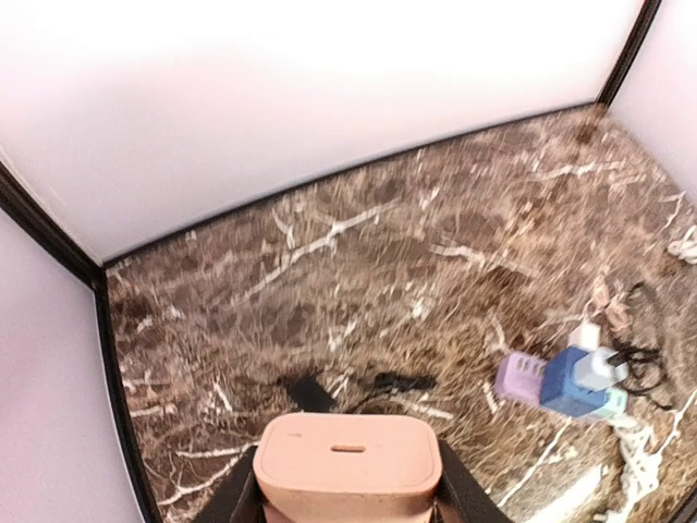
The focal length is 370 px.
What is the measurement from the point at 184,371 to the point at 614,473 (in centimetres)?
57.8

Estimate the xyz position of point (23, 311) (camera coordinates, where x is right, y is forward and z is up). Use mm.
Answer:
(-372, 328, -56)

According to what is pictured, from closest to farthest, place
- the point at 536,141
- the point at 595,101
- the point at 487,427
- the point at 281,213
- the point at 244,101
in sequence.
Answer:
the point at 487,427 < the point at 244,101 < the point at 281,213 < the point at 536,141 < the point at 595,101

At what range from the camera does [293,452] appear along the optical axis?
0.268ft

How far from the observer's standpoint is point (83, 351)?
1.416 feet

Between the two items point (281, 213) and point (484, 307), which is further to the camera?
point (281, 213)

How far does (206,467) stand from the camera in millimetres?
372

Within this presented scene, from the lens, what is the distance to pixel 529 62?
0.563m

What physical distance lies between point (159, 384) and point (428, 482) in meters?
0.441

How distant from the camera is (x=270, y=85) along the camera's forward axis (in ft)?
1.401

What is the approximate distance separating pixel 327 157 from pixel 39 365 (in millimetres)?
500

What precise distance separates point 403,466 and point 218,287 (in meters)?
0.447

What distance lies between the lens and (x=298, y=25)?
0.374 meters

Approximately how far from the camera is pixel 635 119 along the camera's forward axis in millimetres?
689

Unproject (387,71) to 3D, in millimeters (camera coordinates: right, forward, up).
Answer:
(68, 481, 272)

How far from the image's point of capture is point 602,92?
730 millimetres

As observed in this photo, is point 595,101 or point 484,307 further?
point 595,101

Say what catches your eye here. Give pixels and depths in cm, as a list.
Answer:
- peach plug (349, 463): 7.8 cm
